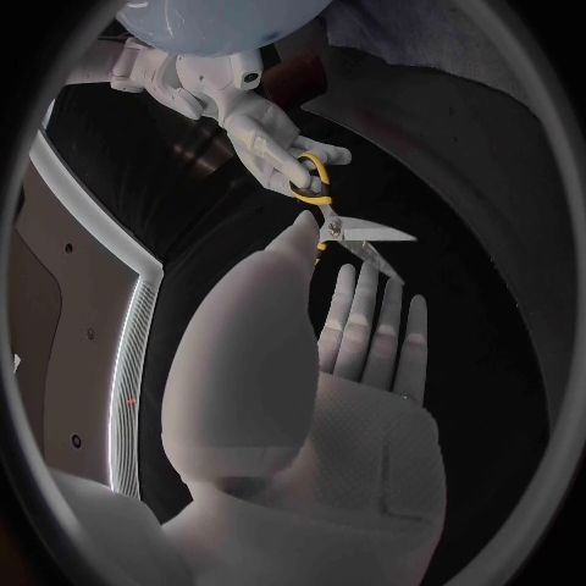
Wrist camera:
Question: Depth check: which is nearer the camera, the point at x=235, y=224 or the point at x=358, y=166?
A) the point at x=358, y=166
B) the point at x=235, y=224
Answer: A

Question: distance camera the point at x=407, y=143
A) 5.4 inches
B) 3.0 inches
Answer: A

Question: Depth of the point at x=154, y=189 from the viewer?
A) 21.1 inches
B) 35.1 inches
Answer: B

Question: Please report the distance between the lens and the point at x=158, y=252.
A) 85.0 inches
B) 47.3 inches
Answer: B

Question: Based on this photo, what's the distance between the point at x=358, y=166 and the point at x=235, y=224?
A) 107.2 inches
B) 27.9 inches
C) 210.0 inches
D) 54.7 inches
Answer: B

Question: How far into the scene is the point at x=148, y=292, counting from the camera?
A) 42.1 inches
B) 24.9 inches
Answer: A

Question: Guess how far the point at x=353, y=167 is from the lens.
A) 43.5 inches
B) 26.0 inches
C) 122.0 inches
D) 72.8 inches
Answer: B

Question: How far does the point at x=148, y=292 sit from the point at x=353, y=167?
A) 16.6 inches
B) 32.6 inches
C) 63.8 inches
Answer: C

